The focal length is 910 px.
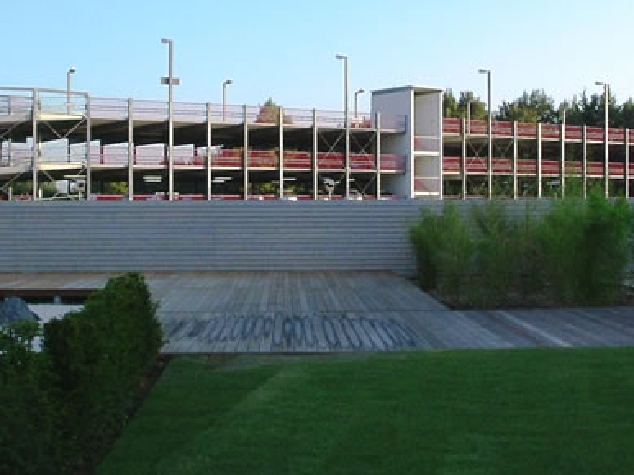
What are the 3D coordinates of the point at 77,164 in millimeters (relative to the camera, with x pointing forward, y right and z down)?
(40937, -10693, -3251)

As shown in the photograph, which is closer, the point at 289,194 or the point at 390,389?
the point at 390,389

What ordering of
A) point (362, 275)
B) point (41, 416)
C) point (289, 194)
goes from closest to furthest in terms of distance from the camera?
point (41, 416)
point (362, 275)
point (289, 194)

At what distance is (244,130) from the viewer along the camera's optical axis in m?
45.3

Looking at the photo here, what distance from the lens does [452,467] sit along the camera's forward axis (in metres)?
4.73

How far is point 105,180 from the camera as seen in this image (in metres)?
47.3

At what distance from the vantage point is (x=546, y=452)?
16.3ft

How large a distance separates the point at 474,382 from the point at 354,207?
12061 mm

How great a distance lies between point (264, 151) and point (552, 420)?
4179 cm

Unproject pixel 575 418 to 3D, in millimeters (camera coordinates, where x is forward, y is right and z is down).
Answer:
(5745, 1658, 1159)

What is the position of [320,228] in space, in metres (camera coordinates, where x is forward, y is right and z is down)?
(18.80, 0.07, -0.18)

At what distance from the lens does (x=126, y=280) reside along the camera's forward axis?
770cm

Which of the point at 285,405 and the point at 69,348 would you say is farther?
the point at 285,405

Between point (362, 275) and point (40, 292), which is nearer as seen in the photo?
point (40, 292)

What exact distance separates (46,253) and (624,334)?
12.6 m

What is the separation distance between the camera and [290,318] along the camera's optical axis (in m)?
11.1

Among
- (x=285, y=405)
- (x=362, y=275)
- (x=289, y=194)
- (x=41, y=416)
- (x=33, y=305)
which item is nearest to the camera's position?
(x=41, y=416)

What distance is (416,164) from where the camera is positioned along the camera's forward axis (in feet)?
172

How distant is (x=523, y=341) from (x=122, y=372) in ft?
15.5

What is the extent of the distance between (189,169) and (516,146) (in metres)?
21.9

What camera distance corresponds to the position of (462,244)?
1338 centimetres

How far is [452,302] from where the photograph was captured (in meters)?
13.2

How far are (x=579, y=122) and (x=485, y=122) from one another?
23.5 m
